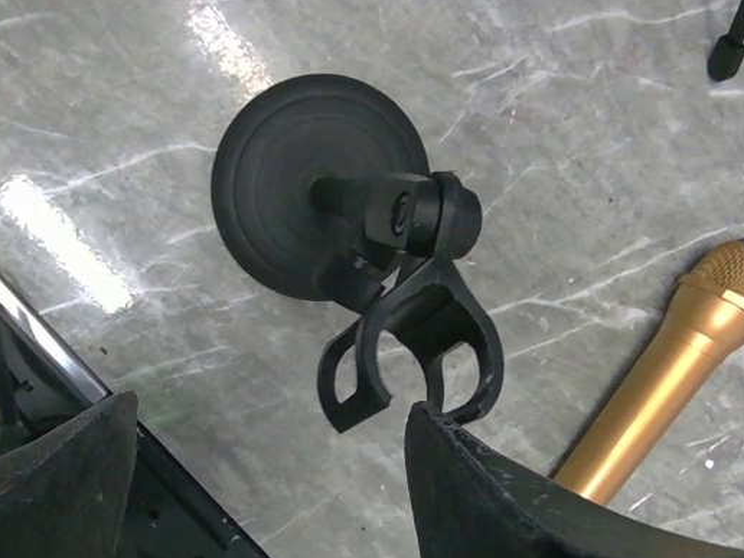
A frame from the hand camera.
**Question:** Going 300 millimetres along the direction the fingers point: short of the small black stand at (346, 166) still? True or false?
**Answer:** false

**Question:** What lateral offset do the fingertips have to make up to be aligned with the small black stand at (346, 166) (millimetres)? Roughly is fine. Digits only. Count right as positive.
**Answer:** 30

**Question:** Please estimate how far the gold microphone lies ahead of the gripper tips along its pointing axis. (in millimetres) Roughly is fine. Digits only.
**Answer:** 146

**Question:** Which way must you shift to be aligned with the gold microphone: left or right?
**Answer:** right

